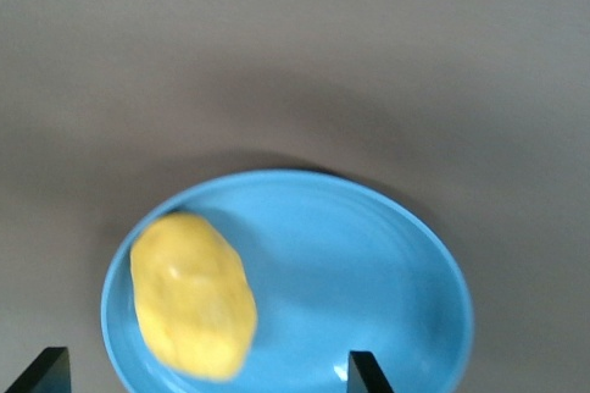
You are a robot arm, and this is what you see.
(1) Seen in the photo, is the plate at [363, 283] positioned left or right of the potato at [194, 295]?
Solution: right
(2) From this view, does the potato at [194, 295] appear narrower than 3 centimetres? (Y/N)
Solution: N
